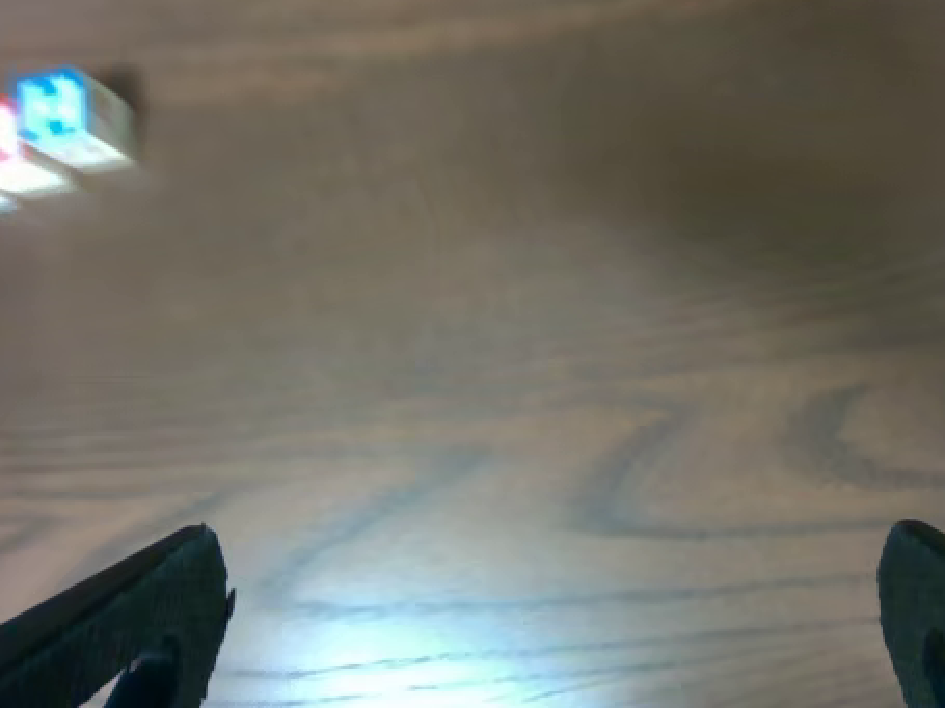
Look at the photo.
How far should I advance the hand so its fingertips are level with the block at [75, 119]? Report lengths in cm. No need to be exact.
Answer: around 22 cm
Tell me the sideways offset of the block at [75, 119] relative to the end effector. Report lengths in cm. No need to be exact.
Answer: left by 20 cm
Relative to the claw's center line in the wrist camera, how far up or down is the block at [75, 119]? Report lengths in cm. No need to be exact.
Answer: up by 4 cm
